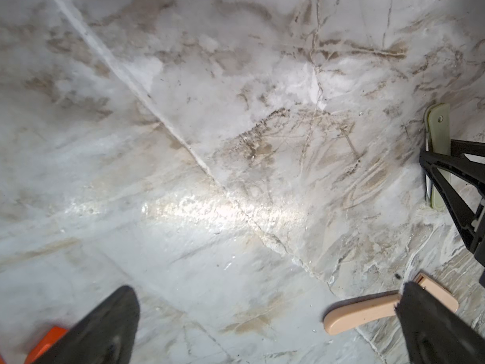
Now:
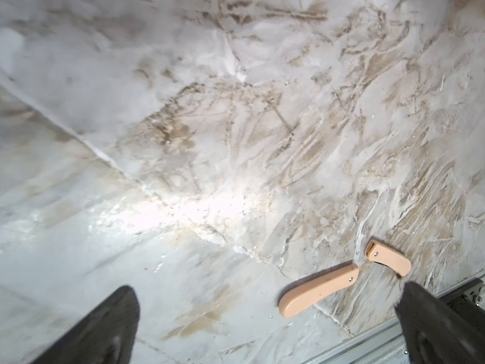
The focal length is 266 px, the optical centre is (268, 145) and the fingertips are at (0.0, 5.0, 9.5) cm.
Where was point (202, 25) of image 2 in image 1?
[296, 59]
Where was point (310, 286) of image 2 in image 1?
[355, 309]
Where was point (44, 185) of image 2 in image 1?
[156, 183]
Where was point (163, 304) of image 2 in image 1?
[226, 300]
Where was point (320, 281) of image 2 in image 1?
[365, 305]
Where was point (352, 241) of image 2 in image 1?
[401, 271]
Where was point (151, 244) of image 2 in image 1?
[225, 244]
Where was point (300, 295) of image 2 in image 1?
[345, 315]
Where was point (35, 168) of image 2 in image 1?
[152, 168]
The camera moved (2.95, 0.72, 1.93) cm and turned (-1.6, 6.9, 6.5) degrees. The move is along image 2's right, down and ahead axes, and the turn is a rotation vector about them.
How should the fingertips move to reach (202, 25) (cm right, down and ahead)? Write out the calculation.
Same point in image 1: (296, 59)
Lens distortion: small
Corrected for the turn = (296, 59) rotated by (1.6, -6.9, -6.5) degrees = (254, 50)
Shift in x = 254 − 202 = 52 px
Pixels from centre = 254 − 268 = -14 px
Depth = (focal length × move right − pixels from centre × move ahead) ÷ shift = (266 × 2.95 − (-14) × 1.93) ÷ 52 = (784.7 − (-27.02)) ÷ 52 = 811.72 ÷ 52 = 15.6 cm
Right of the camera ≈ -3.9 cm
Down from the camera ≈ -6.6 cm
Offset = (right, down, depth) − fingertips = (-3.9, -6.6, 15.6) − (0.0, 5.0, 9.5) = (-3.9, -11.6, 6.1) cm
Between the fingers? no
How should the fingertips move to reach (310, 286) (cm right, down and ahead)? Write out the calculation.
Same point in image 1: (355, 309)
Lens distortion: small
Corrected for the turn = (355, 309) rotated by (1.6, -6.9, -6.5) degrees = (336, 285)
Shift in x = 336 − 310 = 26 px
Pixels from centre = 336 − 268 = 68 px
Depth = (focal length × move right − pixels from centre × move ahead) ÷ shift = (266 × 2.95 − 68 × 1.93) ÷ 26 = (784.7 − 131.24) ÷ 26 = 653.46 ÷ 26 = 25.1 cm
Right of the camera ≈ 4.0 cm
Down from the camera ≈ 12.4 cm
Offset = (right, down, depth) − fingertips = (4.0, 12.4, 25.1) − (0.0, 5.0, 9.5) = (4.0, 7.4, 15.6) cm
Between the fingers? no
